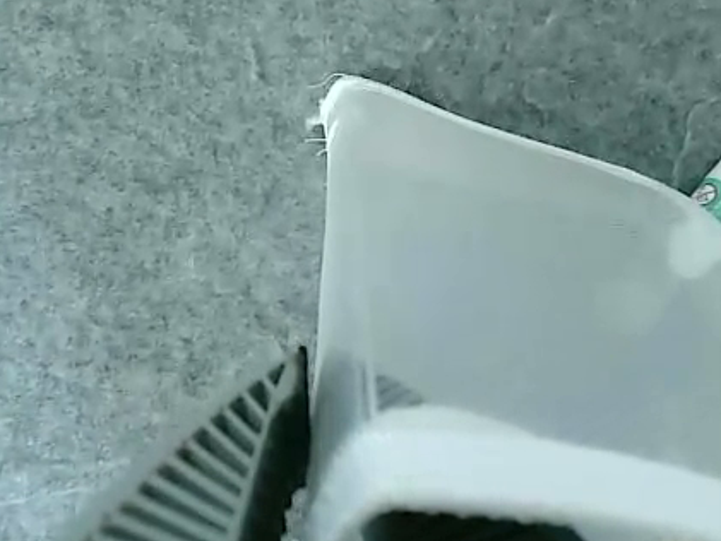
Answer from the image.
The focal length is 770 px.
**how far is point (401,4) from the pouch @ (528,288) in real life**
12.1 centimetres.

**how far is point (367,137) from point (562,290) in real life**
8.3 centimetres.

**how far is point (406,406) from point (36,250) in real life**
21.1 centimetres.

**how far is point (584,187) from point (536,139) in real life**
3.0 centimetres.

